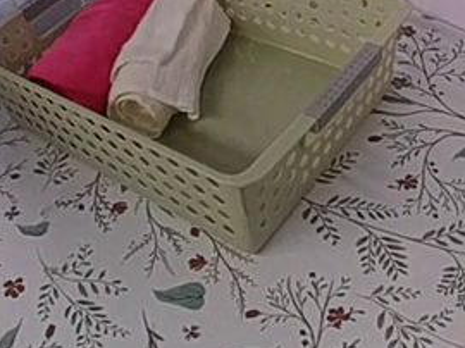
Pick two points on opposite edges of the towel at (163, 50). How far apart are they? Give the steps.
True size ≈ 6.4 cm
Opposite edges: (131, 39), (207, 67)
Apparent size = √((207 − 131)² + (67 − 39)²) = 81 px
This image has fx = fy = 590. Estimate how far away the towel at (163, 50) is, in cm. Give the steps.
Depth = focal length × true size / apparent size = 590 × 6.4 / 81 = 46.6 cm
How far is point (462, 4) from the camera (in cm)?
49.1
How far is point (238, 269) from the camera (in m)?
0.367
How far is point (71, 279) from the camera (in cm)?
37.1
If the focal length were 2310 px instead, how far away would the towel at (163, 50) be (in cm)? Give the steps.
Depth = focal length × true size / apparent size = 2310 × 6.4 / 81 = 182.5 cm
